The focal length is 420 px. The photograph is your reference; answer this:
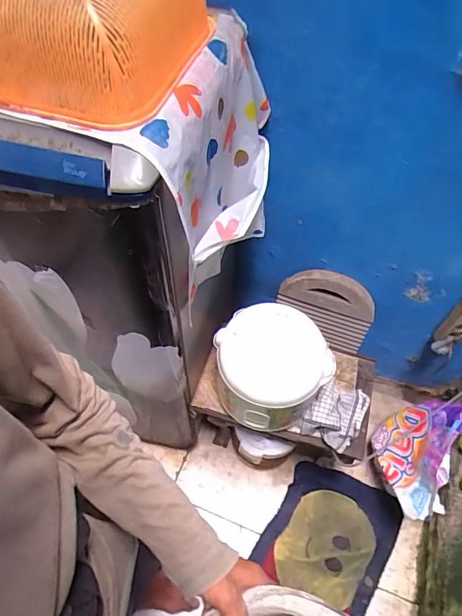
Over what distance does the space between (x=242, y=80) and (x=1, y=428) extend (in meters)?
0.699

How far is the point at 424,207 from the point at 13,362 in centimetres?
91.4

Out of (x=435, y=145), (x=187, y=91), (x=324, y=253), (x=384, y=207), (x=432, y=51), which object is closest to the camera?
(x=187, y=91)

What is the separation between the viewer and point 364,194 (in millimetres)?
1013

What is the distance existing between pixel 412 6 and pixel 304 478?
4.110 ft

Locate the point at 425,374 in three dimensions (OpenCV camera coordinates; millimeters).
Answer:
(674, 231, 1465)

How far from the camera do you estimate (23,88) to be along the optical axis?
543 mm

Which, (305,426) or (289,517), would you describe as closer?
(305,426)

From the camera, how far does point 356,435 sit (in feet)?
3.608

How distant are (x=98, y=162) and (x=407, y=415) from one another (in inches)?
46.32

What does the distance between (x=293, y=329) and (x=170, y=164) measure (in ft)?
1.814

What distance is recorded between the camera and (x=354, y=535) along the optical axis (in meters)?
1.291

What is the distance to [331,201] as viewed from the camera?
105.8 centimetres

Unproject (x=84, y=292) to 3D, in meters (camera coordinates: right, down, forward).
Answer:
(-0.263, -0.028, 0.756)

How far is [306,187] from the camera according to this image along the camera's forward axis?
3.454 feet

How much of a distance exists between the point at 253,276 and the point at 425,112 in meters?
0.630

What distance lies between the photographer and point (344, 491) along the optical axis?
4.409ft

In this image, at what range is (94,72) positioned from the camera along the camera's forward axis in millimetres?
501

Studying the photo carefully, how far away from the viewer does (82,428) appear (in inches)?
17.29

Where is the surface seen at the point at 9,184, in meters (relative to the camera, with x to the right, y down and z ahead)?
(-0.285, -0.159, 0.542)

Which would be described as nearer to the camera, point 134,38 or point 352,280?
point 134,38

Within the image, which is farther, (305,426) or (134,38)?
(305,426)

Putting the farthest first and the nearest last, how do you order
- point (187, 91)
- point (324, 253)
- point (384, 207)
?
point (324, 253)
point (384, 207)
point (187, 91)
